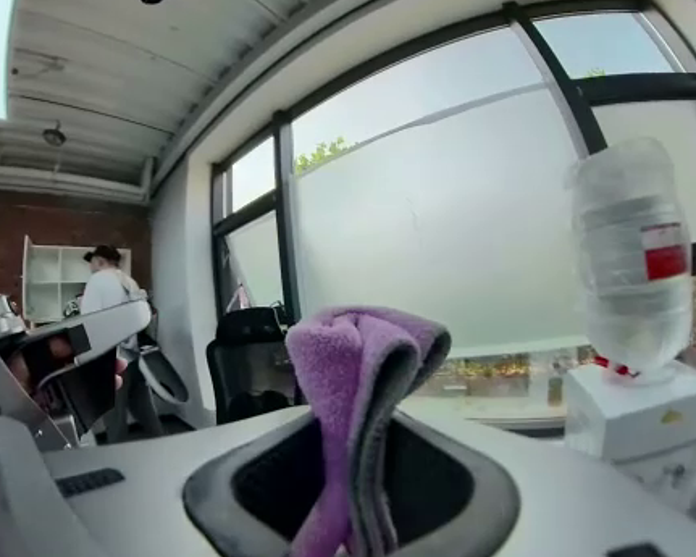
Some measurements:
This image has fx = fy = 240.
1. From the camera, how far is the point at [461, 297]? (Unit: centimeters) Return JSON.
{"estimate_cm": 104.1}
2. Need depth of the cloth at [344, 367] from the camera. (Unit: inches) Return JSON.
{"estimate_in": 3.6}
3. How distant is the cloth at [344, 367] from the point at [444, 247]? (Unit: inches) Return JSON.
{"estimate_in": 43.4}
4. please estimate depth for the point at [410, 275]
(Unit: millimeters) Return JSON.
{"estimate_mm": 1173}
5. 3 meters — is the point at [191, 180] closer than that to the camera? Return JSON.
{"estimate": true}
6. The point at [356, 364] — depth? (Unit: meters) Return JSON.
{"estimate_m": 0.090}
